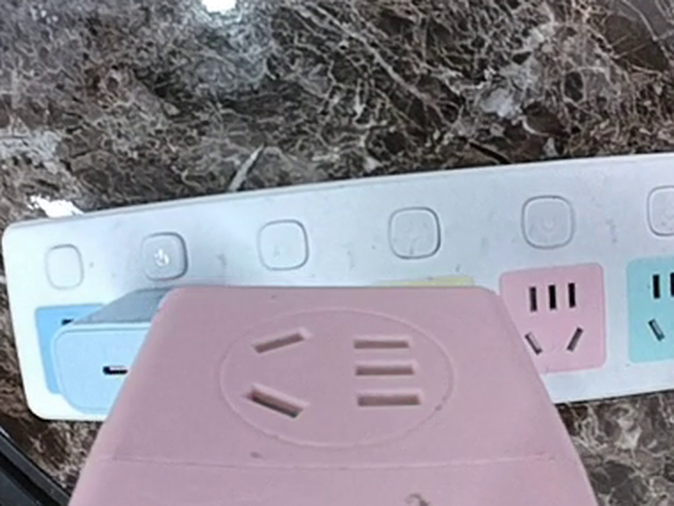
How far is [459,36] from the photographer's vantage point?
207 mm

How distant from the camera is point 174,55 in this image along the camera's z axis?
0.734 ft

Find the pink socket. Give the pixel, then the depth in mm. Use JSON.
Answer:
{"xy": [554, 315], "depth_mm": 182}

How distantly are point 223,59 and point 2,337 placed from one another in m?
0.159

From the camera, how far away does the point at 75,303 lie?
20.6 centimetres

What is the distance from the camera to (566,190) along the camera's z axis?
178mm

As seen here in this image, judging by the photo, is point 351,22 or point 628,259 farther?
point 351,22

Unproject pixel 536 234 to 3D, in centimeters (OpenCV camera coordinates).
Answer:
(6.2, -0.6, 18.1)

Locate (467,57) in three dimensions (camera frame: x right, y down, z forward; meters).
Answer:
(0.047, -0.070, 0.208)

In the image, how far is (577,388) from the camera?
18.3 cm

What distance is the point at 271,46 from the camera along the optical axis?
218 millimetres

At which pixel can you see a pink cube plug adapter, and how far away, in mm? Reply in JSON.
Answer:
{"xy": [335, 485], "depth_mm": 61}

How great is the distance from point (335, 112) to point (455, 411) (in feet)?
0.528

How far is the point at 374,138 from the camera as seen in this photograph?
0.215m

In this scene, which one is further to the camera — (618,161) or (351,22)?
(351,22)

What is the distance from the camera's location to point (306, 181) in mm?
220

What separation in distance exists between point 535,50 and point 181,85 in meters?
0.134

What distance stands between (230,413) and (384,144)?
15.8cm

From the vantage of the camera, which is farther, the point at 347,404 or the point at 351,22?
the point at 351,22
